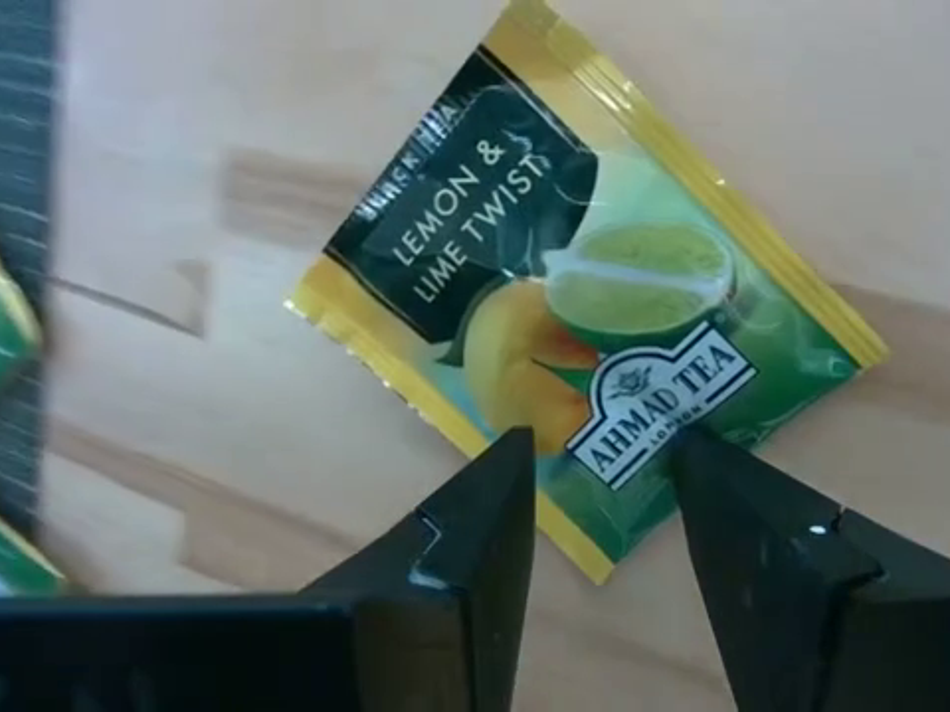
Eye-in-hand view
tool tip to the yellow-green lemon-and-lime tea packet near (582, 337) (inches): 0.9
